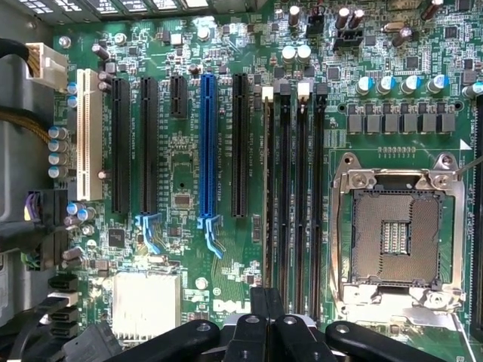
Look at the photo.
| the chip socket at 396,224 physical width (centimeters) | 5.0 |
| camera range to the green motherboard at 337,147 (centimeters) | 18.5 |
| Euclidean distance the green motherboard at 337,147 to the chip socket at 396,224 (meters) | 0.059 |
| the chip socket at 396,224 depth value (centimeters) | 18.1 |
